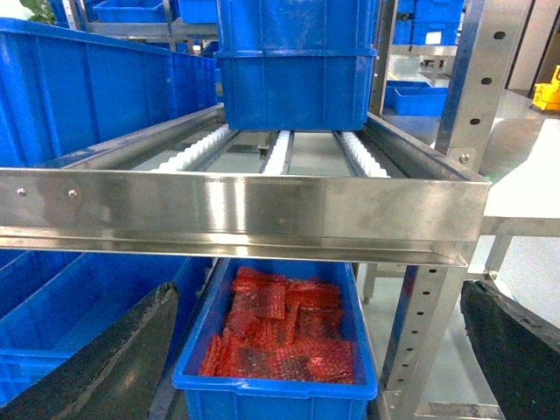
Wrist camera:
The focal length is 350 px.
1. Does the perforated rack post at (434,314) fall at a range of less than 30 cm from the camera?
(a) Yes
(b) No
(b) No
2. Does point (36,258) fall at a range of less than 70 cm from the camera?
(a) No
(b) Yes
(a) No
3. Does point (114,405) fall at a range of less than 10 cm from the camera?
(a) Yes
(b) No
(a) Yes
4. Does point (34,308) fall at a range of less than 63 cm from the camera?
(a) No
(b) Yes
(a) No
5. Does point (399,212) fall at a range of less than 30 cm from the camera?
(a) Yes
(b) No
(b) No
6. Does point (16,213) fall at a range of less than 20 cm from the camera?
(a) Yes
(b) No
(b) No
